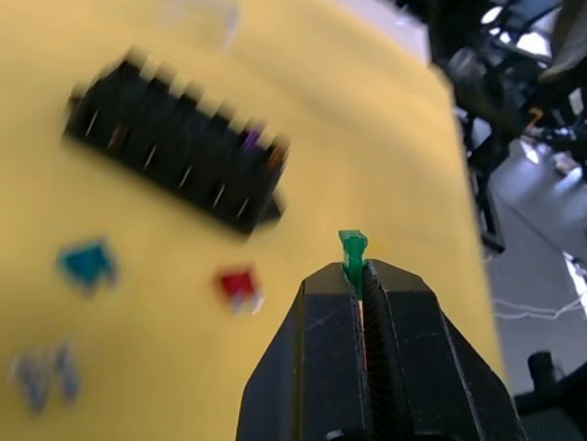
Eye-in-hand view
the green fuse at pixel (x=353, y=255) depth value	10.0 cm.
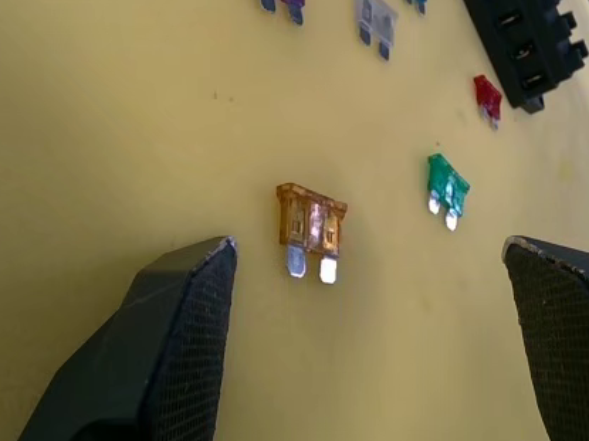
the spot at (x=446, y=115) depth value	19.9 cm.
